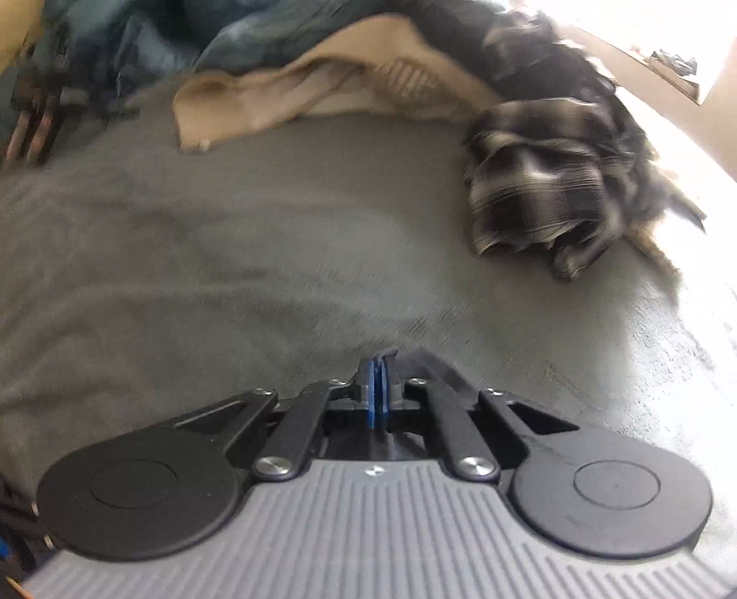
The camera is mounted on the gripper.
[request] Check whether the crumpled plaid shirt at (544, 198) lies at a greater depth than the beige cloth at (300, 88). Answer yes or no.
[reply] No.
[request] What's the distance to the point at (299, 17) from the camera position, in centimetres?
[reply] 38.6 cm.
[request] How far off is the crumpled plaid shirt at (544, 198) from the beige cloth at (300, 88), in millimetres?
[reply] 311 mm.
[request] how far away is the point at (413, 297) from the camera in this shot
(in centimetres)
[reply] 24.3 cm.
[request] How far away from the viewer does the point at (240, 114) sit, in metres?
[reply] 0.363 m.
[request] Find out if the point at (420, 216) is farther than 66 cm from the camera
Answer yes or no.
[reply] No.
